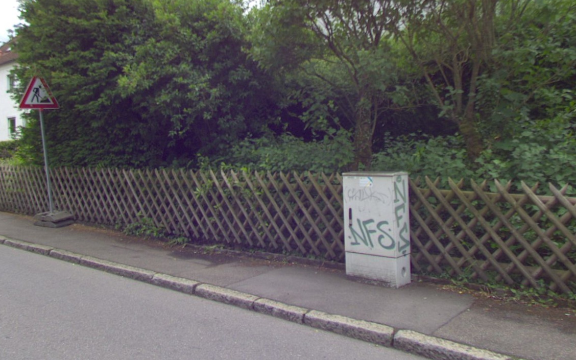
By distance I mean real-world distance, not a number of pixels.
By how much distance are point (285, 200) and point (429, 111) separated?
3.49 m

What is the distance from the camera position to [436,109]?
29.7 feet

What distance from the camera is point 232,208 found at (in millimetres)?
7520

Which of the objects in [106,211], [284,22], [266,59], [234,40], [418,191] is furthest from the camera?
[106,211]

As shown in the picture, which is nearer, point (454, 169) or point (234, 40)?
point (454, 169)

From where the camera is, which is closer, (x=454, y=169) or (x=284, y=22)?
(x=454, y=169)

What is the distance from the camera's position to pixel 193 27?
7830 mm

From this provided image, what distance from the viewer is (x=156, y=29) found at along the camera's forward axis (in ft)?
28.3

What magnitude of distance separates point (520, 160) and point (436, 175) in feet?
3.06

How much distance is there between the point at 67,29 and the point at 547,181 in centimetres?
769

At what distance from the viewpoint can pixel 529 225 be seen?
4.97 meters

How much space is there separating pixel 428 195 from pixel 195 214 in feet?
11.8

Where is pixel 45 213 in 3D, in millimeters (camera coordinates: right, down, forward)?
(-5264, 716, 10648)

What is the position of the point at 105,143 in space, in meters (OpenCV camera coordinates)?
(-3.38, -0.64, 9.13)

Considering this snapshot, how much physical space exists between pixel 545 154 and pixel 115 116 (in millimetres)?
6379

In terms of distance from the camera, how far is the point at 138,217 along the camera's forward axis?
8.48 meters

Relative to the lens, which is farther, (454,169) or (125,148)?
(125,148)

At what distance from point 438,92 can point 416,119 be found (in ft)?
3.92

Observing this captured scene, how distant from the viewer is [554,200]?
4800 mm

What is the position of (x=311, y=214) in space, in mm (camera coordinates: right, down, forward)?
(296, 432, 6807)

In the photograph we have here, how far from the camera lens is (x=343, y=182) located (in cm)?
635

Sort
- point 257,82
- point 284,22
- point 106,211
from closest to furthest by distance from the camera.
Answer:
point 284,22, point 257,82, point 106,211

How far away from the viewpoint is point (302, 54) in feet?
22.1
